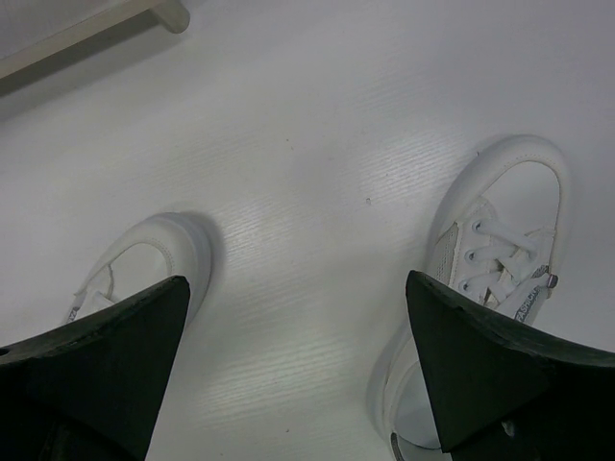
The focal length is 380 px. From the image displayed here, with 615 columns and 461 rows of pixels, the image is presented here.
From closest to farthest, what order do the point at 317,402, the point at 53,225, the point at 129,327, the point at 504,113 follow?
the point at 129,327, the point at 504,113, the point at 317,402, the point at 53,225

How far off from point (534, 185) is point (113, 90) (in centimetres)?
34.3

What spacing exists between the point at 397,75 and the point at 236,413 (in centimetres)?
30.7

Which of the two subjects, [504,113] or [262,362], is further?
[262,362]

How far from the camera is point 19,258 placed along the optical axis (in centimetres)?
34.7

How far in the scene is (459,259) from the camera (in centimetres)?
23.2

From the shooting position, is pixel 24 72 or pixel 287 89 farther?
pixel 24 72

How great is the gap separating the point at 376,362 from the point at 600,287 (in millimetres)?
176

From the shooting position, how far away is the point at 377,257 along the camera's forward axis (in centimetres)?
30.1

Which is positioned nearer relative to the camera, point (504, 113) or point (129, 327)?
point (129, 327)

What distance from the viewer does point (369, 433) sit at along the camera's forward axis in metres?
0.304

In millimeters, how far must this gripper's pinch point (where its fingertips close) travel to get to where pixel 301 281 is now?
163

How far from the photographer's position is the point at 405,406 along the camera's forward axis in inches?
9.21

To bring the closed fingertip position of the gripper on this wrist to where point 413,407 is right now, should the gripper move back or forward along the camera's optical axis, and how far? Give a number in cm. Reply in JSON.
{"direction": "forward", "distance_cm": 8.6}

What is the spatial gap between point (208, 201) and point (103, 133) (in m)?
0.116

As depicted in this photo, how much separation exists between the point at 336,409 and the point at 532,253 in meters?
0.191

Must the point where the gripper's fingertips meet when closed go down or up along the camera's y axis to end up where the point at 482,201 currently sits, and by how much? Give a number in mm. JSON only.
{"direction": "up", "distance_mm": 40}

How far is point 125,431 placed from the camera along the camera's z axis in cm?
9.8

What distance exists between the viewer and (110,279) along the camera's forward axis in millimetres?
301

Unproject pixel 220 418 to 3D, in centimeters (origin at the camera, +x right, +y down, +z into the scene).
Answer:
(-7.6, 15.8, 32.2)

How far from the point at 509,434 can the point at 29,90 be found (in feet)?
1.427

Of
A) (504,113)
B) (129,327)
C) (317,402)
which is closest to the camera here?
(129,327)

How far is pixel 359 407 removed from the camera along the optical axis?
305 mm

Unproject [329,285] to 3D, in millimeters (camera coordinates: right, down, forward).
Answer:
(16, 42, 307)

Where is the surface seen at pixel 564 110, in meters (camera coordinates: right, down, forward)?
(0.190, -0.091, 0.280)

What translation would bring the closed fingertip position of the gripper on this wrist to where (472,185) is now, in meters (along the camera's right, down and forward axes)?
(0.113, -0.051, 0.102)

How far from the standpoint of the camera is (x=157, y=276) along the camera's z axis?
29.6cm
